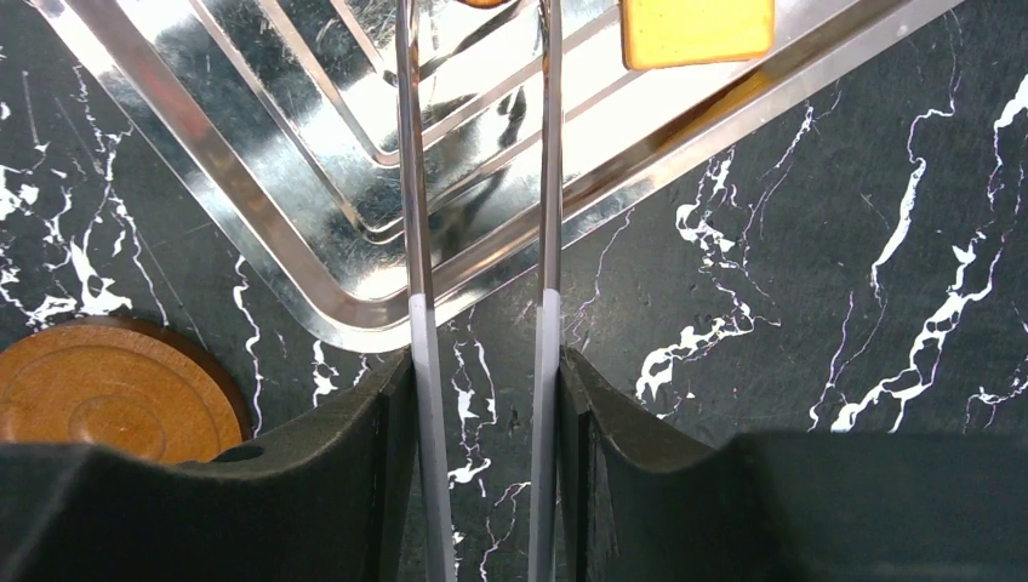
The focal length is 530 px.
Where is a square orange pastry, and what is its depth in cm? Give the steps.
Location: (697, 30)
Opposite edges: (621, 35), (774, 35)
Span in the image = 774 − 621 = 153 px
Physical span ≈ 5.7 cm
Distance from the camera = focal length × physical span ÷ span in the image = 530 × 5.7 ÷ 153 = 19.7 cm
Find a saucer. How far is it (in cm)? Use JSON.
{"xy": [109, 388], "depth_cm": 22.4}
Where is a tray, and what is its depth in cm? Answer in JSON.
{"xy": [243, 182], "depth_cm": 20.6}
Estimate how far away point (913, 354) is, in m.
0.256
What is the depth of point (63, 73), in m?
0.194
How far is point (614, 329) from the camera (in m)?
0.242
